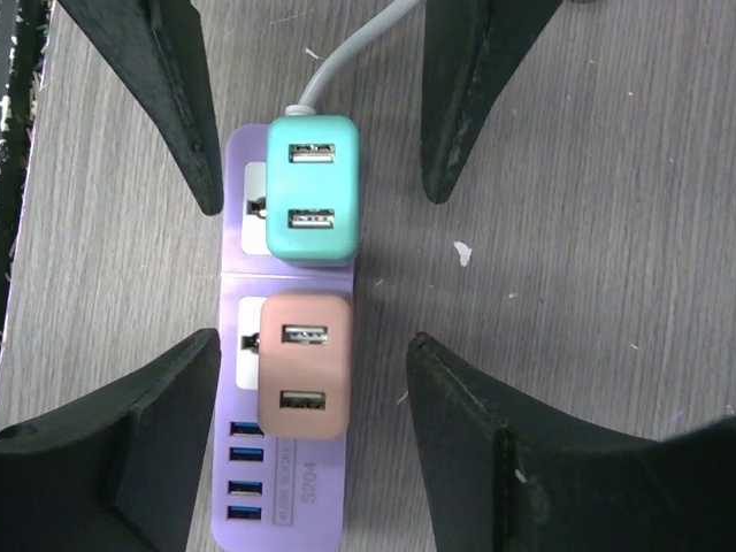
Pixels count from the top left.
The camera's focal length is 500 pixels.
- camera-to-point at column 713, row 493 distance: 1.5 inches
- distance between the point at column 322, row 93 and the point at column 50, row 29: 4.8 inches
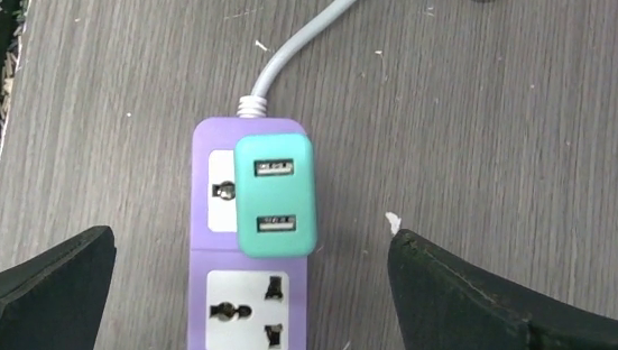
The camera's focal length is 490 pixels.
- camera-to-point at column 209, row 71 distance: 9.1 inches
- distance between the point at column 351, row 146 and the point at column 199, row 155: 3.0 inches
